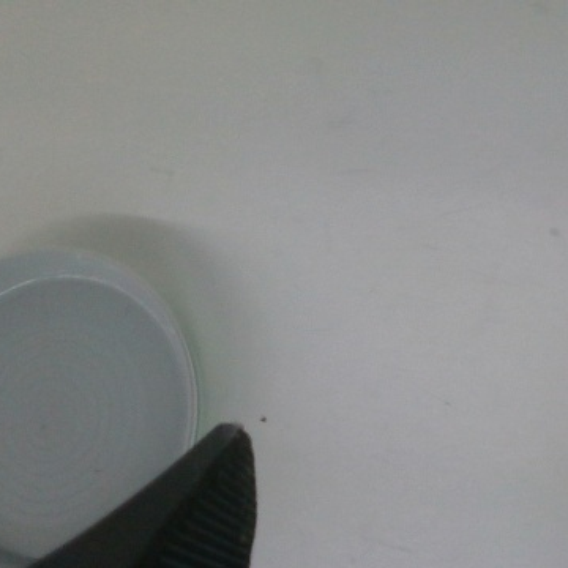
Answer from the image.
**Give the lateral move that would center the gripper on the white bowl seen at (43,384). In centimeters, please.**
20.0 cm left, more or less.

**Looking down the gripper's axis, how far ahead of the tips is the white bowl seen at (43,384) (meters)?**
0.253 m forward.

